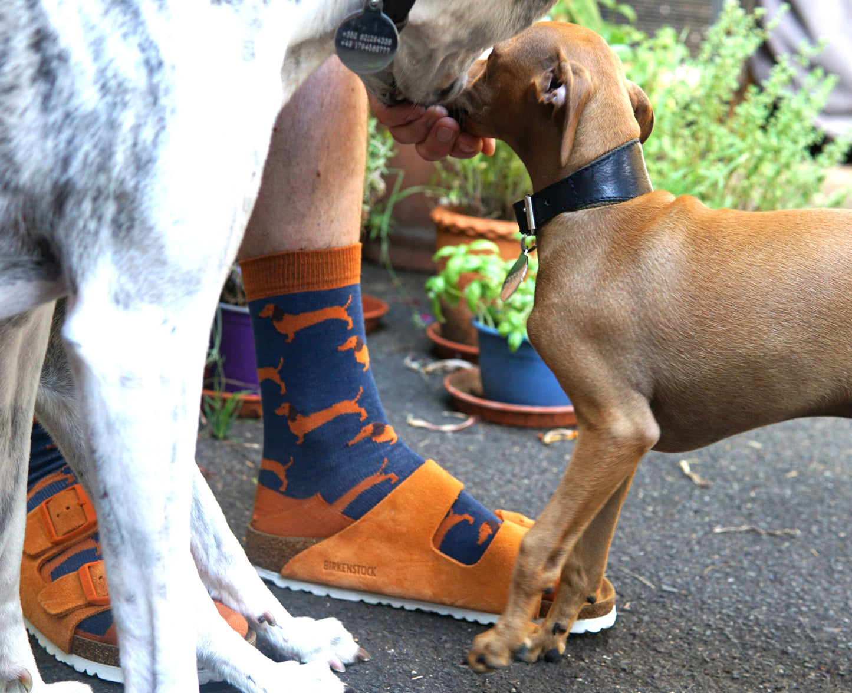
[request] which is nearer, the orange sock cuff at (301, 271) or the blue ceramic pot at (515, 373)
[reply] the orange sock cuff
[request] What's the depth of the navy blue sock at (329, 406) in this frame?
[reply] 98.2 cm
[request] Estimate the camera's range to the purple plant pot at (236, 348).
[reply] 127.2 cm
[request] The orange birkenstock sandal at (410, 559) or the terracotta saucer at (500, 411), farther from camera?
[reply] the terracotta saucer
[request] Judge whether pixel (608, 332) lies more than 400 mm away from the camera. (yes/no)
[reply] yes
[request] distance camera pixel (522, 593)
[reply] 88.1 cm
